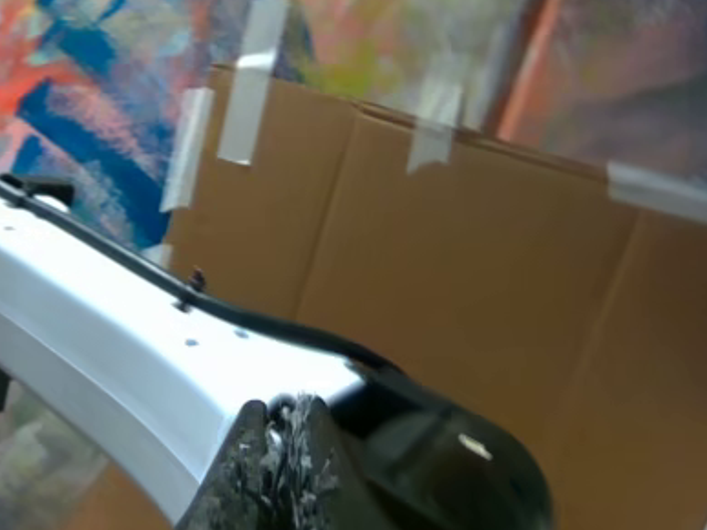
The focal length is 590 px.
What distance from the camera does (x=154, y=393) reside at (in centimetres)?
16.4

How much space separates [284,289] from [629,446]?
1.638ft

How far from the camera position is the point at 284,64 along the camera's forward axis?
77.4cm

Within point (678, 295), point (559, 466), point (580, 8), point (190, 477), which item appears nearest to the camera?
point (190, 477)

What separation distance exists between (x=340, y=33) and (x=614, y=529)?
29.81 inches

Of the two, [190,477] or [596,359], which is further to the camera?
[596,359]

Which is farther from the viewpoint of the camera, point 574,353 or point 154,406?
point 574,353

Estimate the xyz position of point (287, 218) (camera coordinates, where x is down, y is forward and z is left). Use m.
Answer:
(-0.064, 0.812, 0.093)

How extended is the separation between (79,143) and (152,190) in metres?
0.134

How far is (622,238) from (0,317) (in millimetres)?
749

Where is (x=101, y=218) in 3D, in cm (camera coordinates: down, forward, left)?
(-6.9, 83.9, 37.6)

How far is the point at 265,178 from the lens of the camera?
0.805m

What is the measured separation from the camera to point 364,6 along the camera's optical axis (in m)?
0.752

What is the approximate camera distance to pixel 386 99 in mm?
774

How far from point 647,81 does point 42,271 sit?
0.756 m

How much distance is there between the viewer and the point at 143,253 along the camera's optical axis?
0.843 meters

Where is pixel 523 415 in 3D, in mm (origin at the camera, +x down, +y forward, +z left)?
(202, 842, -223)

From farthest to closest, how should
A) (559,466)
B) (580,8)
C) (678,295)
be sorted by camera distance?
(559,466)
(678,295)
(580,8)

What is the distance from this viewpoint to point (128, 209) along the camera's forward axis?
0.833m

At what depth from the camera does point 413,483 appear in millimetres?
141

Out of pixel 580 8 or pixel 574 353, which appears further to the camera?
pixel 574 353

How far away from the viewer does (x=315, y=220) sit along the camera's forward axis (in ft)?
2.659

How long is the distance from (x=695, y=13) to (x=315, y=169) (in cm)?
47.8
